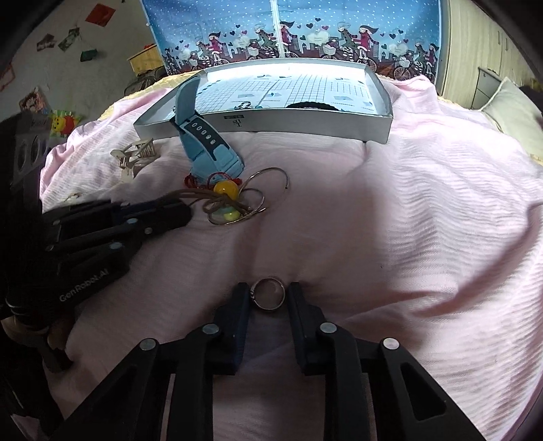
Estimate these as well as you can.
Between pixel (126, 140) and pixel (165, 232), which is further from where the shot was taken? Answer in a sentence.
That's pixel (126, 140).
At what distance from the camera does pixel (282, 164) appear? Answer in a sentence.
The camera is 16.6 cm from pixel (282, 164).
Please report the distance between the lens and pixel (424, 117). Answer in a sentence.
I'd say 17.0 cm.
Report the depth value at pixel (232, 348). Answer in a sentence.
It's about 6.9 cm away.
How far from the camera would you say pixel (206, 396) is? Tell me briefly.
4.8 cm or so.
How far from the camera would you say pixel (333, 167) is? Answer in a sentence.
It's 15.6 cm away.
